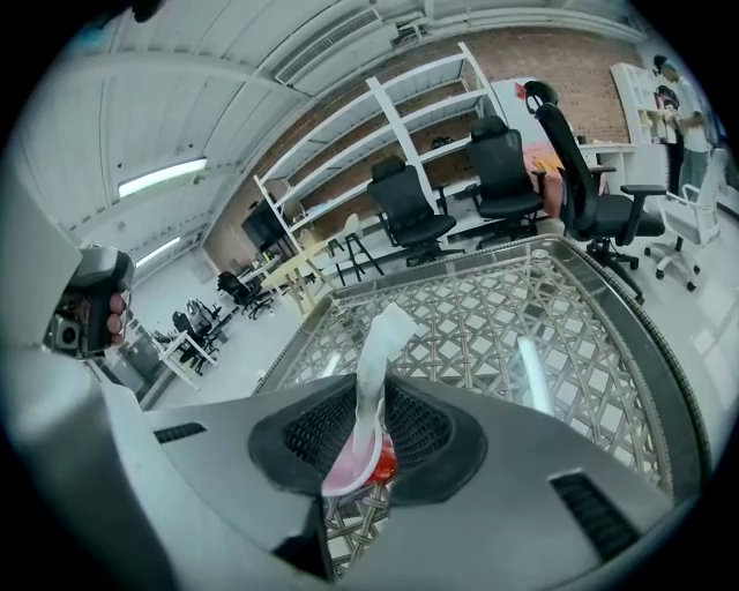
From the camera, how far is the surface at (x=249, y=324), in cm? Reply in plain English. Seen from the camera, the surface at (x=249, y=324) lies at a depth of 315.4 cm.
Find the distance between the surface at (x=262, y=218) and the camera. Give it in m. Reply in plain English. From the viewpoint of this photo, the surface at (x=262, y=218) is 2.647 m away.
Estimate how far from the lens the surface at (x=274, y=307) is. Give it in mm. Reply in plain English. In camera coordinates, the surface at (x=274, y=307) has a depth of 3190 mm.
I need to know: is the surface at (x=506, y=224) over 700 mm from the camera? Yes.
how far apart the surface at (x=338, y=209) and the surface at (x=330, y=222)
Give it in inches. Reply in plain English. The surface at (x=330, y=222) lies at a distance from the surface at (x=338, y=209) of about 10.6 in.
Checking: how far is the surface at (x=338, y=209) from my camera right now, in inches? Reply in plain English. The distance from the camera to the surface at (x=338, y=209) is 103.1 in.
